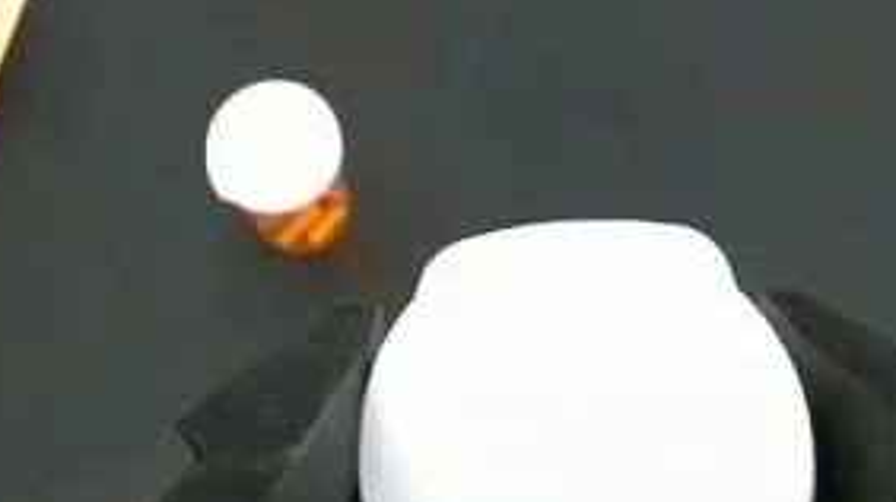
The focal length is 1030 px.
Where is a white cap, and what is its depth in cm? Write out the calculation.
Location: (274, 131)
Opposite edges: (208, 147), (341, 147)
Apparent size = 341 - 208 = 133 px
Physical size ~ 4.5 cm
Distance from the camera = focal length * physical size / apparent size = 1030 * 4.5 / 133 = 34.8 cm
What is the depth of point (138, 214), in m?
0.405
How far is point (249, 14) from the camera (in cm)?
43.9
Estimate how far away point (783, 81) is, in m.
0.426
